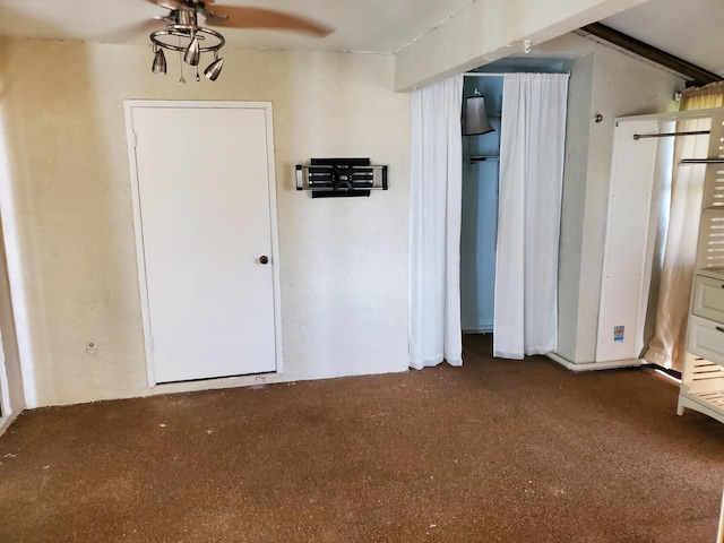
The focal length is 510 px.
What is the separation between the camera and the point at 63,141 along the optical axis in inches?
123

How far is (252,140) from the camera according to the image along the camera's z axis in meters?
3.38

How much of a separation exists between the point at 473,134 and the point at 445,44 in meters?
1.49

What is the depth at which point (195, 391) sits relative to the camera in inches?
140

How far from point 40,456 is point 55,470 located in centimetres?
21

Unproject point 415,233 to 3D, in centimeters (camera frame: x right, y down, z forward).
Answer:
(40, -28, 375)

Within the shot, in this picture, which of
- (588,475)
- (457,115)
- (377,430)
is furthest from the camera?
(457,115)

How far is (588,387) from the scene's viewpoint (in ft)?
11.7

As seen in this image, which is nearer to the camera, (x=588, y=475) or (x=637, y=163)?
(x=588, y=475)

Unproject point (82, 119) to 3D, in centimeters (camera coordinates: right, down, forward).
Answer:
(-172, -94, 313)

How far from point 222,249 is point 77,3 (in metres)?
1.57

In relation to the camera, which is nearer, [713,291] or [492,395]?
[713,291]

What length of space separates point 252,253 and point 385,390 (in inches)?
51.9

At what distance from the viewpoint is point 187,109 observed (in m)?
3.25

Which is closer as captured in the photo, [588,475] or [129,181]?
[588,475]

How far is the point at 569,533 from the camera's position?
7.02 ft

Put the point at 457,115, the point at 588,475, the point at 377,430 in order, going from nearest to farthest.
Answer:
the point at 588,475 → the point at 377,430 → the point at 457,115

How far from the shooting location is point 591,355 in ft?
12.8

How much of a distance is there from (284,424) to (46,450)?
1.31 metres

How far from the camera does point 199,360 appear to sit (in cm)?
355

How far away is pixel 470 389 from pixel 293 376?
126 cm

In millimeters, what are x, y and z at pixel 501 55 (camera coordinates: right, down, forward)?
(630, -971, 2297)

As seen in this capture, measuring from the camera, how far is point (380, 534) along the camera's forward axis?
2141mm
